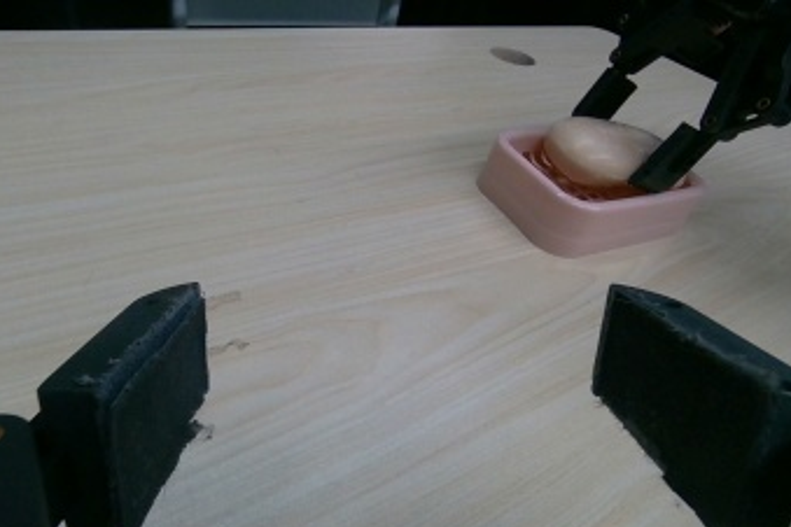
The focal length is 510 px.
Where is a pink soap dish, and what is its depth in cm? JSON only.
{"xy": [577, 222], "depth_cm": 27.4}
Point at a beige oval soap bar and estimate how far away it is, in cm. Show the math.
Location: (596, 148)
Opposite edges: (544, 142), (642, 162)
Apparent size = sqrt((642 - 544)**2 + (162 - 142)**2) = 100 px
Actual size ~ 5.5 cm
Depth = focal length * actual size / apparent size = 510 * 5.5 / 100 = 28.1 cm
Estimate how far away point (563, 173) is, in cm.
29.6
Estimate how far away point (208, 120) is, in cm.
32.8
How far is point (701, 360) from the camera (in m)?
0.075
